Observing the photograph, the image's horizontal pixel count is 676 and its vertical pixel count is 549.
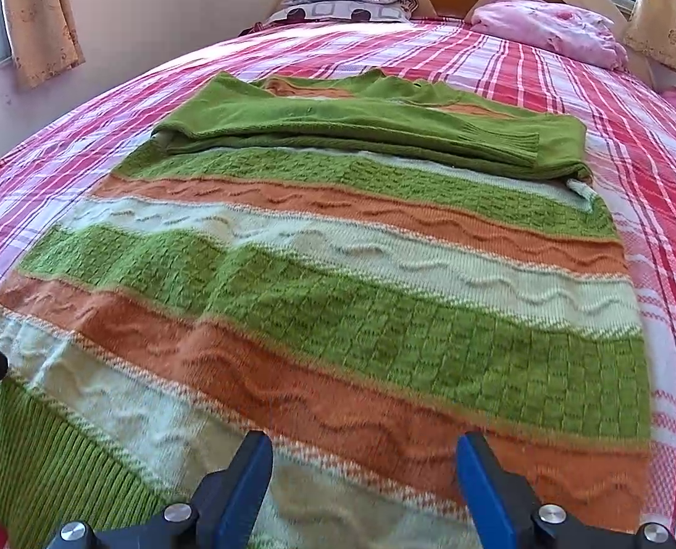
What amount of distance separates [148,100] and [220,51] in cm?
48.3

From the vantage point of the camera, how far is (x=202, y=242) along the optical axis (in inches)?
7.51

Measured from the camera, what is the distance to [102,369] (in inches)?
5.83

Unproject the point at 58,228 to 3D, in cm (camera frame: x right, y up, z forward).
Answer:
(-23.2, 4.9, 25.4)

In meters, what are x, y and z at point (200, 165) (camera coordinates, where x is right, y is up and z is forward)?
(-0.110, 0.090, 0.284)

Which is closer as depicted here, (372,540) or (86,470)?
(372,540)

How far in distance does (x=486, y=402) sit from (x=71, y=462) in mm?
172

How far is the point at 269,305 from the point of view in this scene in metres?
0.152

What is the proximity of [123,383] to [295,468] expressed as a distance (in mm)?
88

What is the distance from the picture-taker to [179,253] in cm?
18.1

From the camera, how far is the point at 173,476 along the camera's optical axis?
0.350 feet

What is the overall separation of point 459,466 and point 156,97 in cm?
69.3

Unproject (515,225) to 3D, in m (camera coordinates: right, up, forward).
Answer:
(0.098, 0.030, 0.195)

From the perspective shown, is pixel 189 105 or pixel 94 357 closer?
pixel 94 357

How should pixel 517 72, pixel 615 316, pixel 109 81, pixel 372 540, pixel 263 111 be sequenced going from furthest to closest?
pixel 109 81 > pixel 517 72 > pixel 263 111 > pixel 615 316 > pixel 372 540

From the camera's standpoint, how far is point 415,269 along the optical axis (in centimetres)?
17.0

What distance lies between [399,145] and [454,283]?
0.149 meters

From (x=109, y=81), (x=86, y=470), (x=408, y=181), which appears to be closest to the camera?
(x=86, y=470)

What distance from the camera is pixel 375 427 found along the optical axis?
119 mm

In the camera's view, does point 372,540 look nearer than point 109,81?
Yes

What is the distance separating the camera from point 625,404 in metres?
0.111

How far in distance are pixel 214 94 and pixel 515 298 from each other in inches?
15.33

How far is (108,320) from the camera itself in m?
0.159
